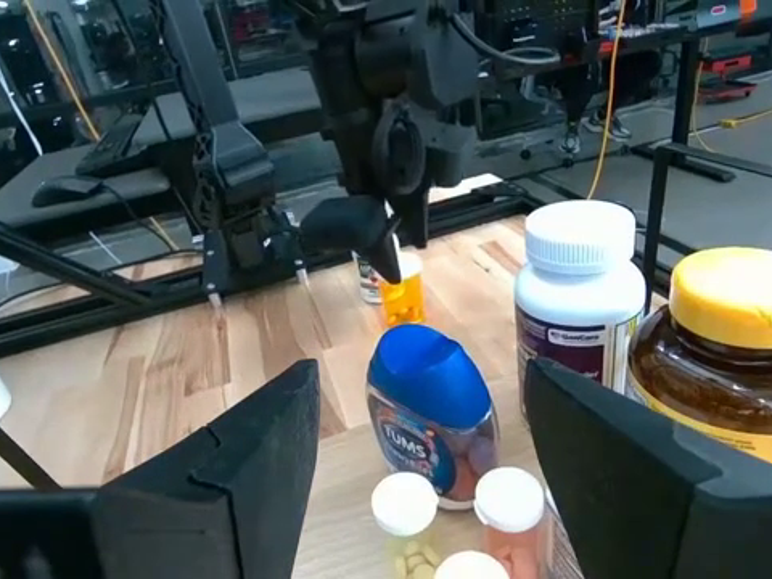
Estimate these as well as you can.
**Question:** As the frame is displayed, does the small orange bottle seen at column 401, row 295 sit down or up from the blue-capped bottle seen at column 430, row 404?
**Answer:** up

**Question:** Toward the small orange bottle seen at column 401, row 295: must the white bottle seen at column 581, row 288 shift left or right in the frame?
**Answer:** left

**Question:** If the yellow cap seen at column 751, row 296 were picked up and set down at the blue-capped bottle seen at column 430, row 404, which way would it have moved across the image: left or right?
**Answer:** left

